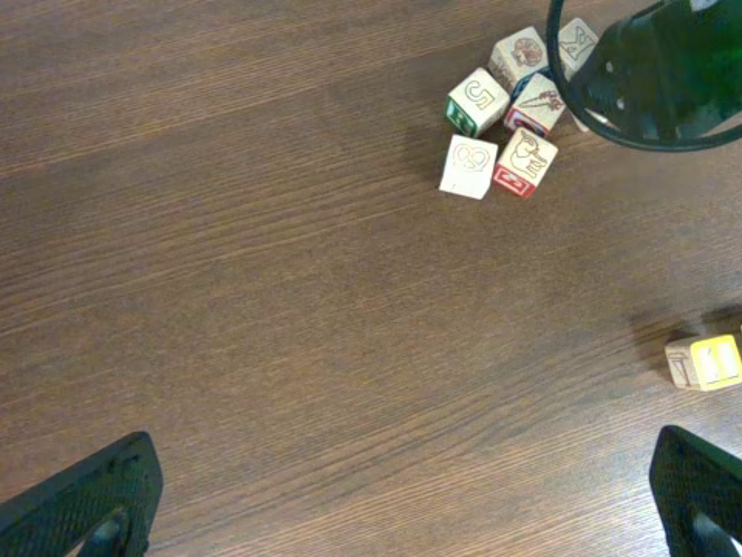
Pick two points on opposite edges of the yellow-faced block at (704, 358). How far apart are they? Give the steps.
Actual size: about 3.2 cm
Opposite edges: (699, 338), (712, 389)
Apparent size = sqrt((712 - 699)^2 + (389 - 338)^2) = 53 px
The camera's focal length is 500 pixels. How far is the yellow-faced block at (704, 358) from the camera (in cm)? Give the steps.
Distance from the camera = focal length * actual size / apparent size = 500 * 3.2 / 53 = 30.2 cm
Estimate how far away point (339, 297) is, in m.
0.340
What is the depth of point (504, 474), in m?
0.328
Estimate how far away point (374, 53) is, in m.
0.366
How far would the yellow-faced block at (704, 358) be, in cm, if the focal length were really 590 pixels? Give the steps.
Distance from the camera = focal length * actual size / apparent size = 590 * 3.2 / 53 = 35.6 cm
